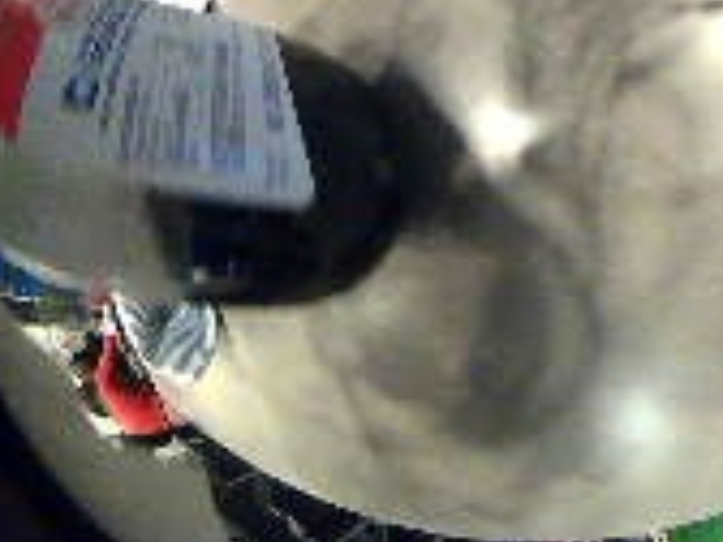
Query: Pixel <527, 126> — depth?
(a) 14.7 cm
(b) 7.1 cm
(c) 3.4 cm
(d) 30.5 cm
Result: b
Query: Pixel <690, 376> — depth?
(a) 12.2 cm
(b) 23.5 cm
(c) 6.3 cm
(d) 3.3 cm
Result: c
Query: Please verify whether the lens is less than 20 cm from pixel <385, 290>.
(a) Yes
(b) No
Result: a
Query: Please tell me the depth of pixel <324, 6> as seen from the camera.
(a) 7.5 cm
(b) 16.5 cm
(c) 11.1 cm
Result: c
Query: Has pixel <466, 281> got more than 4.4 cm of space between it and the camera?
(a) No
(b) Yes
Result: b
